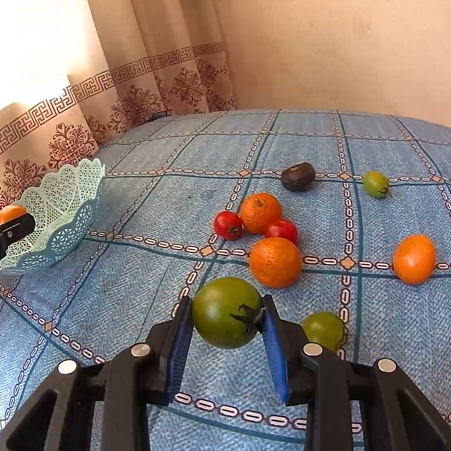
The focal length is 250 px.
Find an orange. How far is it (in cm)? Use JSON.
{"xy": [274, 257], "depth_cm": 16.7}
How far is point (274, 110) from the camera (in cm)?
47.9
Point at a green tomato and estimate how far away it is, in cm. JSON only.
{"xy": [225, 312], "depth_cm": 10.2}
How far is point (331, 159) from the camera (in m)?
0.29
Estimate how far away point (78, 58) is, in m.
0.39
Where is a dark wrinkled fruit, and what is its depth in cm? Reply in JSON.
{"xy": [297, 177], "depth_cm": 24.7}
